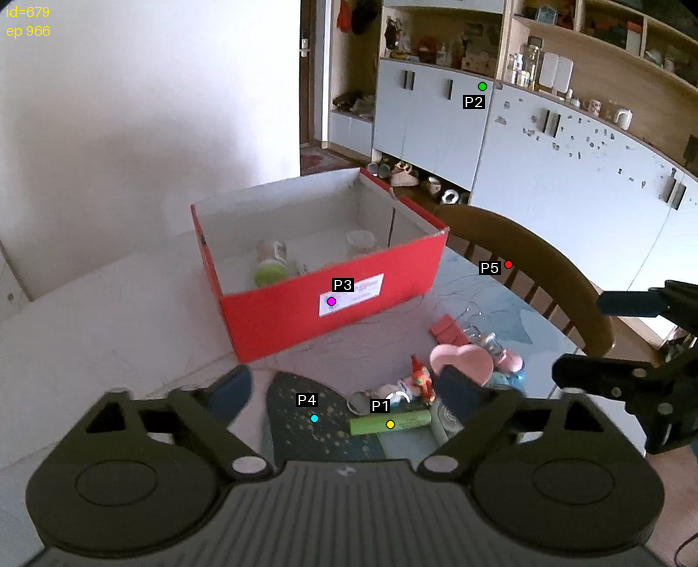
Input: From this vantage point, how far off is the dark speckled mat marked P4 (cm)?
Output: 29.6 cm
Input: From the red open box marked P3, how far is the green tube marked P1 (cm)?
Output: 13.7 cm
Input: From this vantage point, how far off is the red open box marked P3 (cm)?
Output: 33.7 cm
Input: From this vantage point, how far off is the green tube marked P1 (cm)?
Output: 28.0 cm
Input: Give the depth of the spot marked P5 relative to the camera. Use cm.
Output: 59.6 cm
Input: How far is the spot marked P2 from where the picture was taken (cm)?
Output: 150.8 cm
